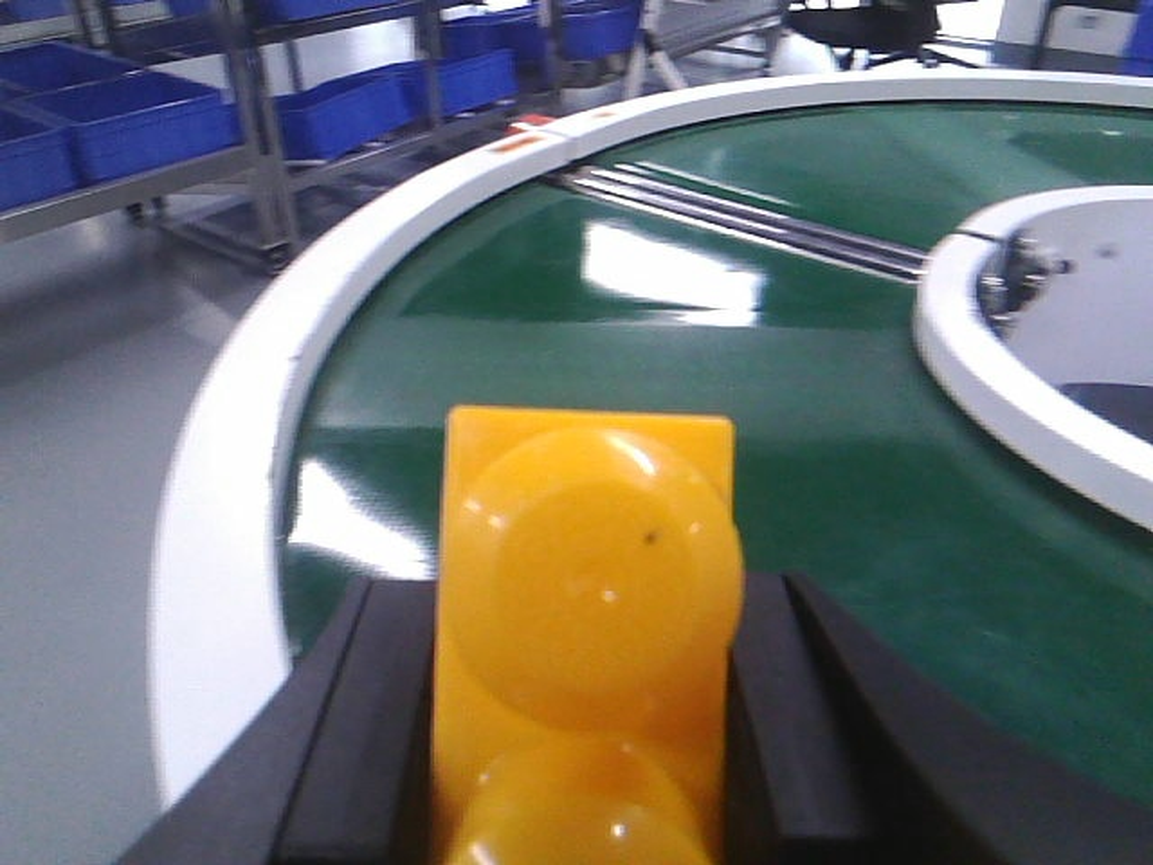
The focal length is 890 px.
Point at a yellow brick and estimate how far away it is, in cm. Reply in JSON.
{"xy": [588, 613], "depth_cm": 9.1}
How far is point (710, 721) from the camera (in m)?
0.098
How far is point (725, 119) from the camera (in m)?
1.348
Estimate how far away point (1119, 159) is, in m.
1.200
